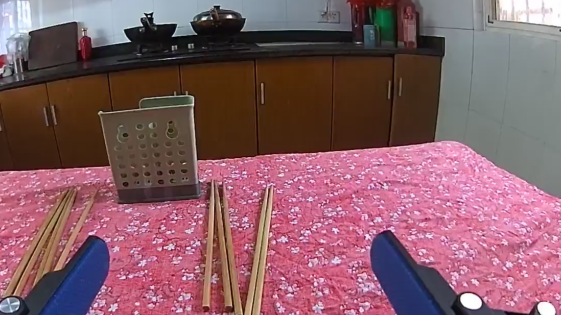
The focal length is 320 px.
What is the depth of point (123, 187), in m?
0.45
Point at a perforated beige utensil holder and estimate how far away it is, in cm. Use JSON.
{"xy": [152, 140], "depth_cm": 42.6}
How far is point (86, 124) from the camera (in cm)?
158.0
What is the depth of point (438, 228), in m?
0.34
